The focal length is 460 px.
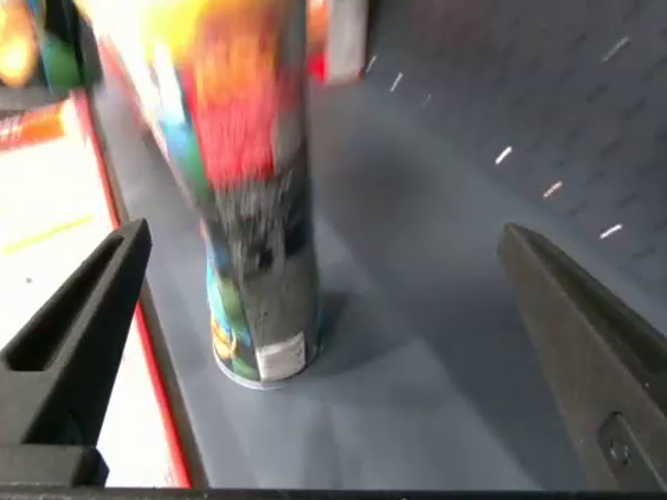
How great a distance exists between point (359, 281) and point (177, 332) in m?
0.13

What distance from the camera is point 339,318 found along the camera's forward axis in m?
0.31

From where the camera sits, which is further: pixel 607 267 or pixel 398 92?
pixel 398 92

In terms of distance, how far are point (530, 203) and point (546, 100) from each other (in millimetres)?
83

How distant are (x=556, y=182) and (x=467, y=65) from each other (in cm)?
12.6

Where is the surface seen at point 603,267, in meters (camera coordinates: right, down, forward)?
(0.192, 0.012, 0.343)

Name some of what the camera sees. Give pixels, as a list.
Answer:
- standing can (256, 250)

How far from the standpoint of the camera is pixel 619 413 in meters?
0.08

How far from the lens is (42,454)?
2.33 inches

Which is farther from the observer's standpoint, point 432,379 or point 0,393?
point 432,379

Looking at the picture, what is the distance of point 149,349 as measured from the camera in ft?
0.93

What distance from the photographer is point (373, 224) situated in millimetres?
378

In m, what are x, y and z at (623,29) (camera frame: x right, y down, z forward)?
(0.169, -0.129, 0.282)

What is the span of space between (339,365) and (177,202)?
0.20m

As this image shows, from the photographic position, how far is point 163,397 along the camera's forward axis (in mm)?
261

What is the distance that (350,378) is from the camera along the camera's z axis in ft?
0.90

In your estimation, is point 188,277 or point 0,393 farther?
point 188,277

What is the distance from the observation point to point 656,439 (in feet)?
0.24
